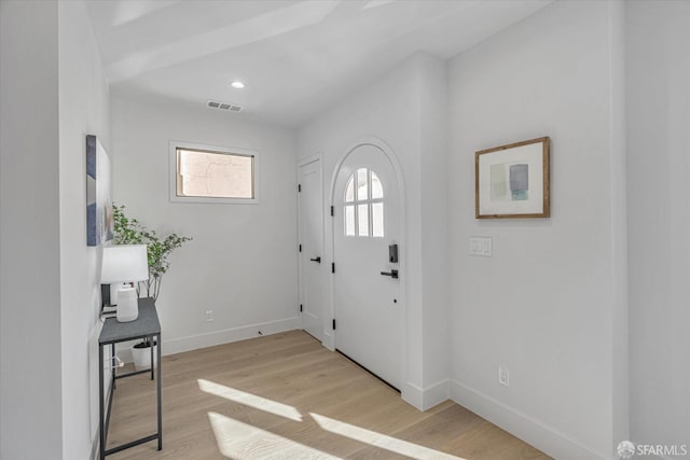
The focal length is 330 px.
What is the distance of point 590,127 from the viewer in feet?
5.60

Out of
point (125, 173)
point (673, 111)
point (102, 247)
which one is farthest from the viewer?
point (125, 173)

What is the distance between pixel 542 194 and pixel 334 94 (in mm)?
2024

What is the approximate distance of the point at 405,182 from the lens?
249 cm

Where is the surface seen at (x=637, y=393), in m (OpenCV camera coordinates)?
(1.50, 0.84, 1.70)

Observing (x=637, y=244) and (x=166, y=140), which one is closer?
(x=637, y=244)

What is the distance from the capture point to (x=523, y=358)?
2.05 m

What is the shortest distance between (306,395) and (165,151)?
108 inches

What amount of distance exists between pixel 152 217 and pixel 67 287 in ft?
7.34

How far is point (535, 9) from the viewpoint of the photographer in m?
1.91

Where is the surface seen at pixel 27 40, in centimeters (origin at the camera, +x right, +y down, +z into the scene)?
(-112, -67, 117)

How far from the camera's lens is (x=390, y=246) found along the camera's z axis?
2.65m

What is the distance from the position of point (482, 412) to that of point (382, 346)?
87 centimetres

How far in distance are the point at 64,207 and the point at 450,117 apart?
2.34 m

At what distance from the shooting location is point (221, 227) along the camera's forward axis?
147 inches

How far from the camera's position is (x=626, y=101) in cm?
170

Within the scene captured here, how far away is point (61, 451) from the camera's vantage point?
1.20 metres

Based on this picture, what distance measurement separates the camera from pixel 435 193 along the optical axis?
242 cm

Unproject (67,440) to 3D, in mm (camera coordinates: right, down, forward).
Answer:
(-1060, 803, 1268)

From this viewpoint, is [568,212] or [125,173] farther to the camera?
[125,173]

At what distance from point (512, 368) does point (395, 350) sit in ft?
2.86

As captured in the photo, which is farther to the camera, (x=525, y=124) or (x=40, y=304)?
(x=525, y=124)

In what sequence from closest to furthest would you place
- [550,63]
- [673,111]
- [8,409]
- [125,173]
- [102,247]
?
[8,409] → [673,111] → [550,63] → [102,247] → [125,173]
